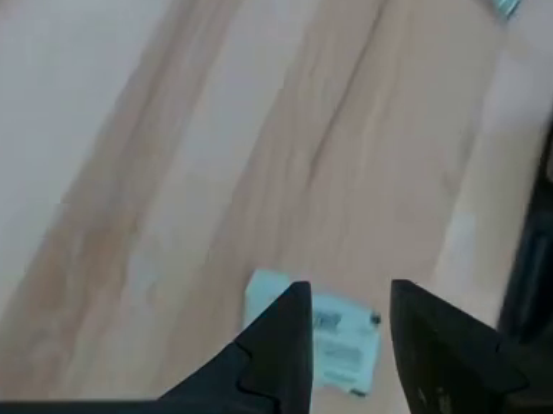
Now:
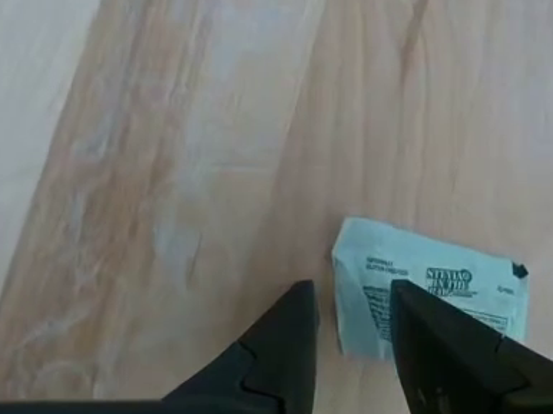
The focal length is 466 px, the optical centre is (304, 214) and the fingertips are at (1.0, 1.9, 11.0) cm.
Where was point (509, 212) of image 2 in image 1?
[373, 278]
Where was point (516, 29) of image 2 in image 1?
[391, 154]
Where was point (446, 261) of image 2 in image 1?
[325, 307]
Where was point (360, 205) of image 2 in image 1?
[270, 261]
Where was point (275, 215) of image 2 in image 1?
[211, 263]
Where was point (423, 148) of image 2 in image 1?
[319, 227]
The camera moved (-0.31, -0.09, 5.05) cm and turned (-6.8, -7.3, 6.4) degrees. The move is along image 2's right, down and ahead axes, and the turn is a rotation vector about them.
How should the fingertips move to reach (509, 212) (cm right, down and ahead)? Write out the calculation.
In image 1: (373, 278)
Lens distortion: small
Without the rotation = (373, 278) rotated by (6.8, 7.3, -6.4) degrees = (438, 212)
Shift in x = 438 - 509 = -71 px
Pixels from centre = 438 - 304 = 134 px
Depth = (focal length × move right - pixels from centre × move ahead) / shift = (466 × (-0.31) - 134 × 5.05) / (-71) = (-144.46 - 676.7) / (-71) = -821.16 / (-71) = 11.6 cm
Right of the camera = (x - centre x) × depth / focal length = (509 - 304) × 11.6 / 466 = 5.1 cm
Down from the camera = (y - centre y) × depth / focal length = (212 - 214) × 11.6 / 466 = 0.0 cm
Offset = (right, down, depth) - fingertips = (5.1, 0.0, 11.6) - (1.0, 1.9, 11.0) = (4.1, -1.9, 0.6) cm
Between the fingers? maybe
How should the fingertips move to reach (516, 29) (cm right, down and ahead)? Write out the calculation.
In image 1: (391, 154)
Lens distortion: small
Without the rotation = (391, 154) rotated by (6.8, 7.3, -6.4) degrees = (446, 80)
Shift in x = 446 - 516 = -70 px
Pixels from centre = 446 - 304 = 142 px
Depth = (focal length × move right - pixels from centre × move ahead) / shift = (466 × (-0.31) - 142 × 5.05) / (-70) = (-144.46 - 717.1) / (-70) = -861.56 / (-70) = 12.3 cm
Right of the camera = (x - centre x) × depth / focal length = (516 - 304) × 12.3 / 466 = 5.6 cm
Down from the camera = (y - centre y) × depth / focal length = (29 - 214) × 12.3 / 466 = -4.9 cm
Offset = (right, down, depth) - fingertips = (5.6, -4.9, 12.3) - (1.0, 1.9, 11.0) = (4.6, -6.8, 1.3) cm
Between the fingers? no
